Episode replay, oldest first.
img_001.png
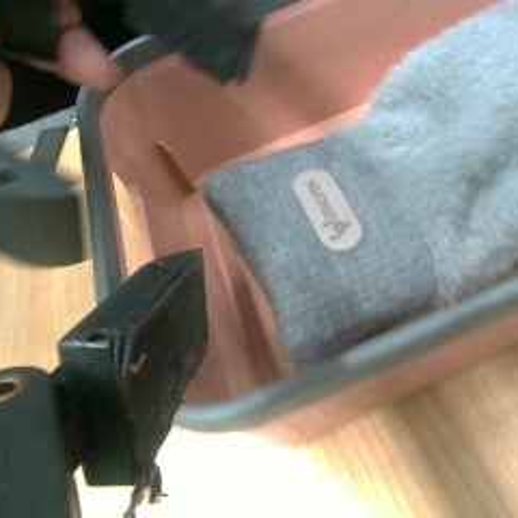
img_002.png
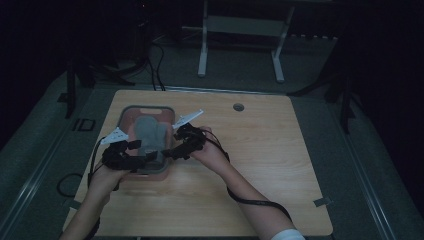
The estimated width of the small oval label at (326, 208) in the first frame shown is 17 millimetres.
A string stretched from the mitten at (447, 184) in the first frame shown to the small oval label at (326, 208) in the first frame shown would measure 49 millimetres.
